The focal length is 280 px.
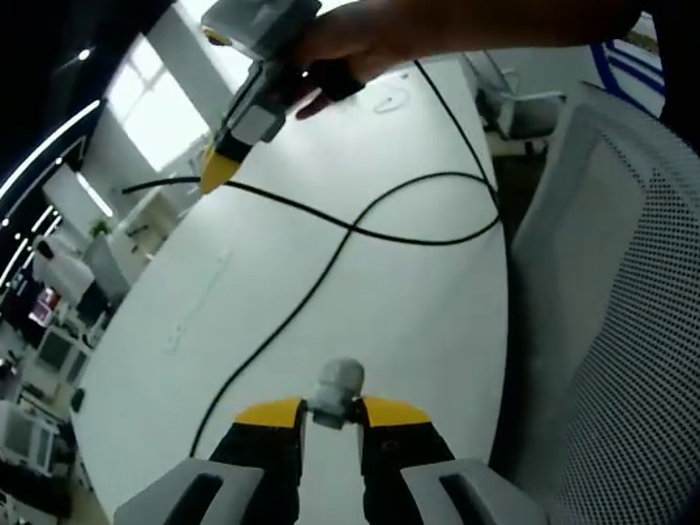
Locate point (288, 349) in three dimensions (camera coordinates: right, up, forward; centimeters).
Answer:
(-8.3, -11.9, 35.8)

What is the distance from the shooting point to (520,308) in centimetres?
27.2

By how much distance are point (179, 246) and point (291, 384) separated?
780 mm

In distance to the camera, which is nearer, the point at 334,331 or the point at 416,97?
the point at 334,331

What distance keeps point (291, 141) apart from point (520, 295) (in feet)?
3.634

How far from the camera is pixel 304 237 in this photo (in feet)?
1.737

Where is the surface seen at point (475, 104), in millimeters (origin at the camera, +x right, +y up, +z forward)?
(391, 486, 686)

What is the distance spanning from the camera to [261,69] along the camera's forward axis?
158 mm

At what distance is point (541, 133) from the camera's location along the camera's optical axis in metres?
0.970

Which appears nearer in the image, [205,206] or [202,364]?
[202,364]

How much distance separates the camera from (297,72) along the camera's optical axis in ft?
0.506

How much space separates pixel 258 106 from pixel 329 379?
17.4cm

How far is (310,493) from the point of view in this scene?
0.210 m

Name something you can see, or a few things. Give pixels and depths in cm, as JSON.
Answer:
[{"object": "gland", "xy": [336, 383], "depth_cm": 11.1}]

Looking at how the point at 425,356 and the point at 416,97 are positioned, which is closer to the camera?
the point at 425,356

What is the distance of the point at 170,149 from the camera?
288.7 centimetres

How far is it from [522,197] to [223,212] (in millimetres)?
1385

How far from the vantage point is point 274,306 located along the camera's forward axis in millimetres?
428
